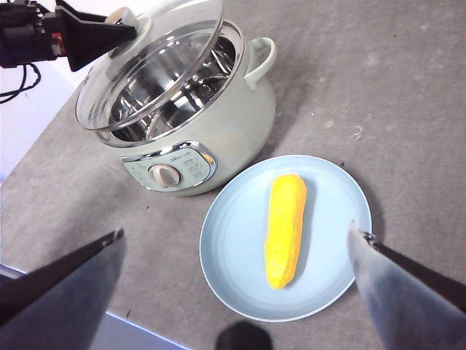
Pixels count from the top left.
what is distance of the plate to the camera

42.1 cm

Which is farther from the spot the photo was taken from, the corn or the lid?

The lid

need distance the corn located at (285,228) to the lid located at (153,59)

33.0 cm

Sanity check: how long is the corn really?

12.9 cm

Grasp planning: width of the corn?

3.7 cm

